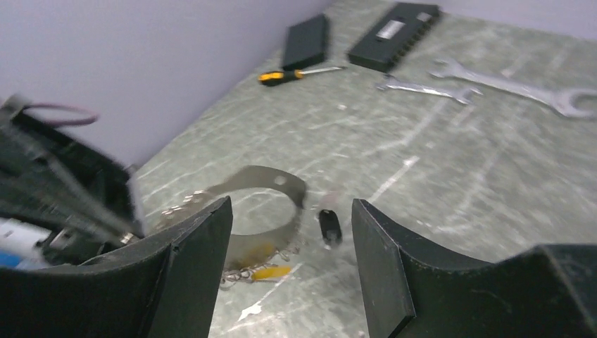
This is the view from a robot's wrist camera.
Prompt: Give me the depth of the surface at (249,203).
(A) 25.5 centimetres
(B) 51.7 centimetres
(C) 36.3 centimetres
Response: (B) 51.7 centimetres

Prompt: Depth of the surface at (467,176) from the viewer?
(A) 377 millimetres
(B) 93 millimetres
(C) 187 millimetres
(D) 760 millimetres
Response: (A) 377 millimetres

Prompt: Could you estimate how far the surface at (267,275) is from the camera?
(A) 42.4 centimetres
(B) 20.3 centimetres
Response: (A) 42.4 centimetres

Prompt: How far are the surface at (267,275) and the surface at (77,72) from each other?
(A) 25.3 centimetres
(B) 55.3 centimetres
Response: (B) 55.3 centimetres

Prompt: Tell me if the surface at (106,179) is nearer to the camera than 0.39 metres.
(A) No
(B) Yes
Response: (B) Yes

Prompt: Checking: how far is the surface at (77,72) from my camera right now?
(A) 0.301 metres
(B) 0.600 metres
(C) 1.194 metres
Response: (B) 0.600 metres

